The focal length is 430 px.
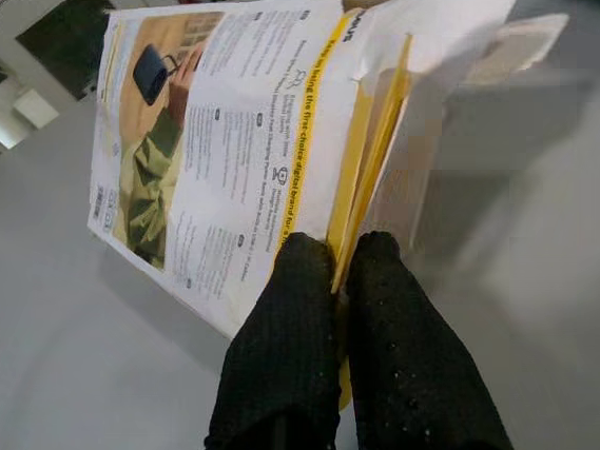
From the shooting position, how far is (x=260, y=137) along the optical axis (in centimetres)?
13.0

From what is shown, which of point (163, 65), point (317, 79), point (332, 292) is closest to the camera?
point (332, 292)

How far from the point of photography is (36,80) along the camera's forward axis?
3.405 feet

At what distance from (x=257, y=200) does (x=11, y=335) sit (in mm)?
204

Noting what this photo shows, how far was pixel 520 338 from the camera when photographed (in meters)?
0.107

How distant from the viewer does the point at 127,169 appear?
0.651 feet

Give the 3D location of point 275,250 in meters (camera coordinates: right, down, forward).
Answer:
(-0.007, 0.007, 0.122)

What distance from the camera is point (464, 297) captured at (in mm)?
122

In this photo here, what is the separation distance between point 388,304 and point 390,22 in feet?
0.236

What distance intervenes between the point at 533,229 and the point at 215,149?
10.5 cm

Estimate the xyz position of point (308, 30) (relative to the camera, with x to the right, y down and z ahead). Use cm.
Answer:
(0.3, -5.9, 12.7)

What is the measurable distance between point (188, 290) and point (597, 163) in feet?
0.465

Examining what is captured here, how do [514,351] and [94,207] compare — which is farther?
[94,207]

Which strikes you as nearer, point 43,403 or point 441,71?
point 441,71

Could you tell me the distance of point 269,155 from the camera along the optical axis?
127 mm

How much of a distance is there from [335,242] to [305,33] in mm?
70

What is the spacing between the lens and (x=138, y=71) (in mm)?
189

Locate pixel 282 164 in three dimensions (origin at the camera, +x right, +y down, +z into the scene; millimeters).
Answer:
(-5, -17, 123)

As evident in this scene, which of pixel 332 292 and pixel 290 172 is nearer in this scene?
pixel 332 292

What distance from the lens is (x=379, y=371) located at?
6.4 centimetres

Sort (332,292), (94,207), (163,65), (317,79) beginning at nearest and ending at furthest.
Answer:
(332,292), (317,79), (163,65), (94,207)

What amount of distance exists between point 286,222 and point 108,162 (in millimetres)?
136

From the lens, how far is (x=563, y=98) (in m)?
0.152
